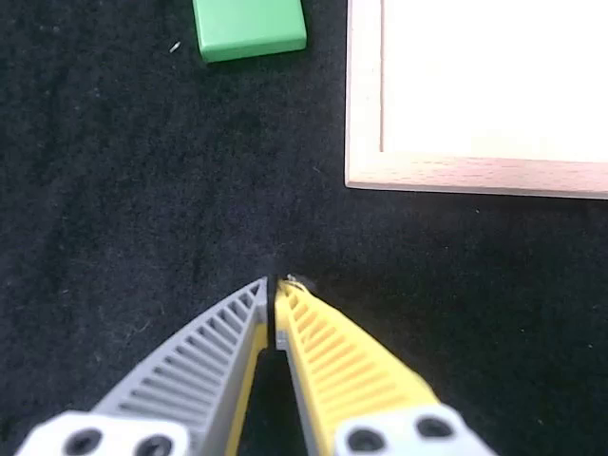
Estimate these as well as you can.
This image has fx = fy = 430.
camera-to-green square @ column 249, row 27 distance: 14.0 centimetres
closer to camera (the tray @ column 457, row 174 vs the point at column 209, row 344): The point at column 209, row 344
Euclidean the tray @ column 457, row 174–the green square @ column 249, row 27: 8.2 centimetres
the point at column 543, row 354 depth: 13.8 centimetres
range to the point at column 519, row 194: 14.3 centimetres
